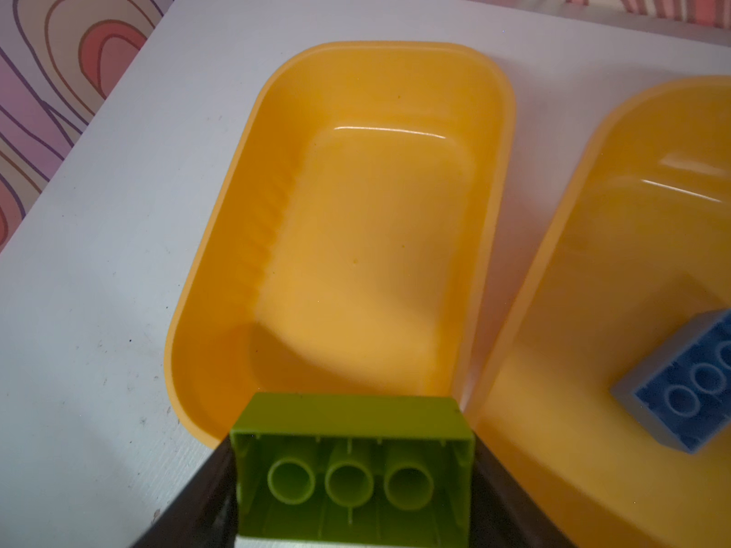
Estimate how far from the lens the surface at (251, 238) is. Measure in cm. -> 21.8 cm
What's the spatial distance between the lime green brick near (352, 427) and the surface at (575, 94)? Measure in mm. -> 269 mm
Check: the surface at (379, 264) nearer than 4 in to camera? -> No
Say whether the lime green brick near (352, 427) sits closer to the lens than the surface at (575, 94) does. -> Yes
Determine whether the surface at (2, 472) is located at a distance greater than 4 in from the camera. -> Yes
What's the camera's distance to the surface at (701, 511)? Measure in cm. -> 16.5 cm
